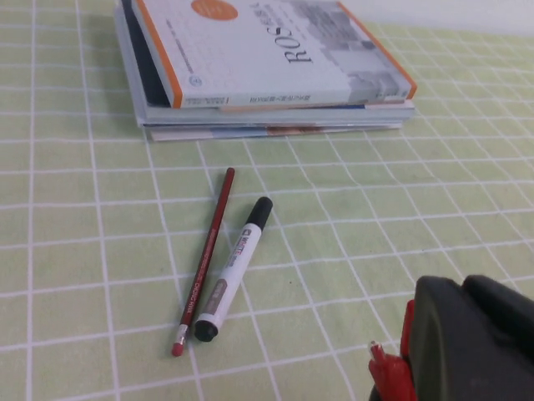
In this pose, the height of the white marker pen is 1.7 centimeters.
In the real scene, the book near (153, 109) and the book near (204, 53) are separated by 7.9 centimeters, point to point.
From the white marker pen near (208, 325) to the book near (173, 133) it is 21.3 centimeters.
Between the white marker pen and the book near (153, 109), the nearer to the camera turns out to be the white marker pen.
